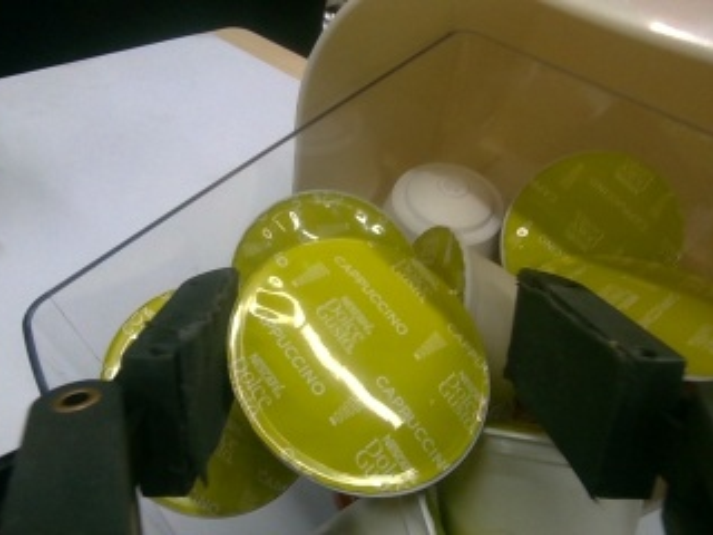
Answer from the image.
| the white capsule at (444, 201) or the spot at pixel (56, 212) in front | The white capsule at (444, 201). |
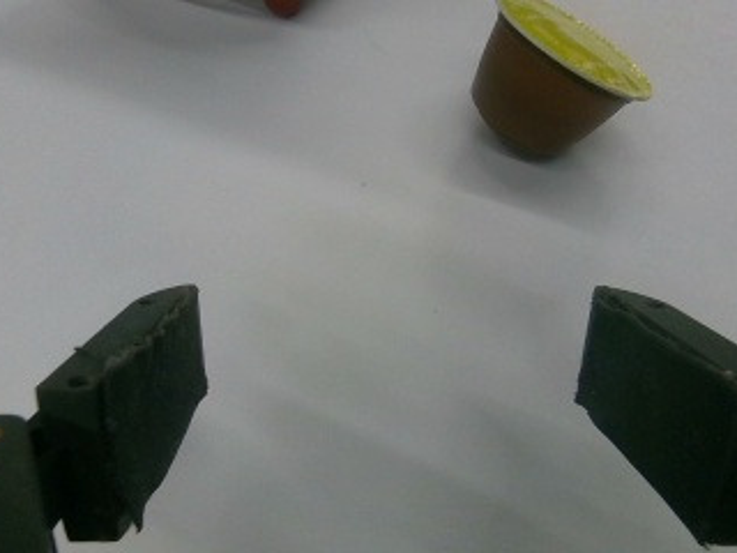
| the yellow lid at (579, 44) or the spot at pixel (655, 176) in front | The yellow lid at (579, 44). |
